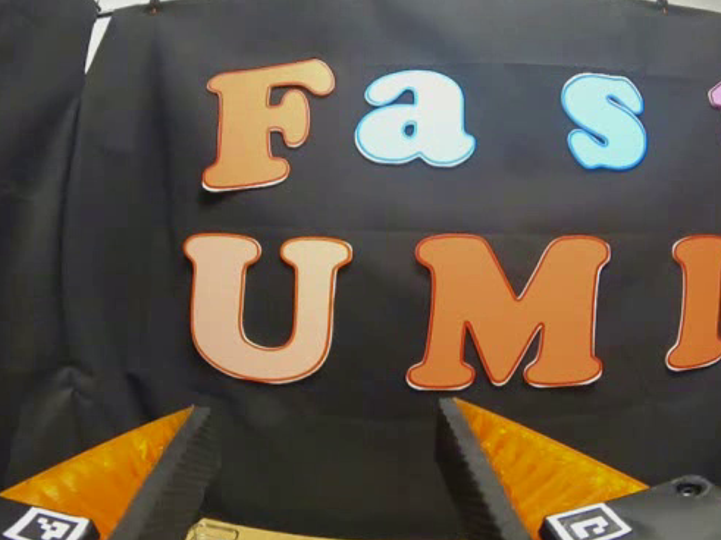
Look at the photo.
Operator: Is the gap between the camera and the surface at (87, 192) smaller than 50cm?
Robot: no
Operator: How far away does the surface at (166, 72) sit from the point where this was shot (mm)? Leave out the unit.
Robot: 1019
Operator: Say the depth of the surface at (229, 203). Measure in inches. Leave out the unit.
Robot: 37.0
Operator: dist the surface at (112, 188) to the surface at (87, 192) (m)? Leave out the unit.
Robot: 0.068
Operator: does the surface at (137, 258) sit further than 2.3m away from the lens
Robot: no
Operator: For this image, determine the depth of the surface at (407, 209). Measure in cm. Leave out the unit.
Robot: 88.7
